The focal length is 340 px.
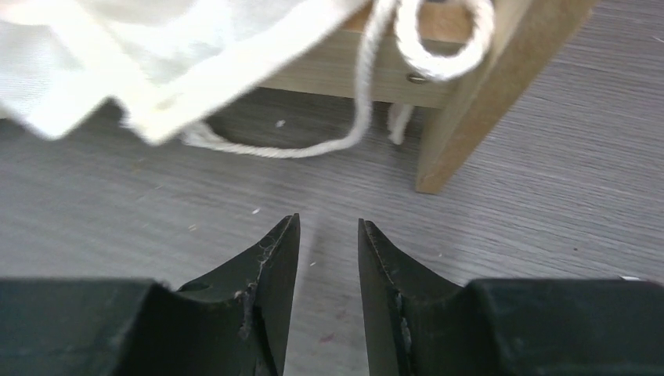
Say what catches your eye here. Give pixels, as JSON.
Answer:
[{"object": "white cord", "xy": [313, 149]}]

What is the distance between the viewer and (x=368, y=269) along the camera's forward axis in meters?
0.096

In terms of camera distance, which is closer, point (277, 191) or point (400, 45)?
point (400, 45)

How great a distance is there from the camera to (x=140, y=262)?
0.215 meters

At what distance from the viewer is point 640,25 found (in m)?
0.234

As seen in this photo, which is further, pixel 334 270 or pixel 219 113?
pixel 219 113

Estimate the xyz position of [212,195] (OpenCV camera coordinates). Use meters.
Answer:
(-0.080, 0.004, 0.223)

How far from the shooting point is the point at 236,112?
239 mm

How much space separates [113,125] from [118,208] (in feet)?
0.210

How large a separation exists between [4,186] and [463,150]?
0.993 ft

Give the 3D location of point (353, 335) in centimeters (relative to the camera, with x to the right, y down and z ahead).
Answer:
(1.1, 8.4, 19.4)

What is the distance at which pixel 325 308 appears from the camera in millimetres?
199

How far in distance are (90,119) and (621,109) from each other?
36.8 centimetres

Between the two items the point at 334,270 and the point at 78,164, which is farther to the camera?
the point at 78,164

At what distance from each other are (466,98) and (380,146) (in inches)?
4.50

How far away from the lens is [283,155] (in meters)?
0.226

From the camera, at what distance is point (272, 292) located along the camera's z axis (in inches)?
3.30

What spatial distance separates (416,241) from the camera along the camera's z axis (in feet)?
0.674
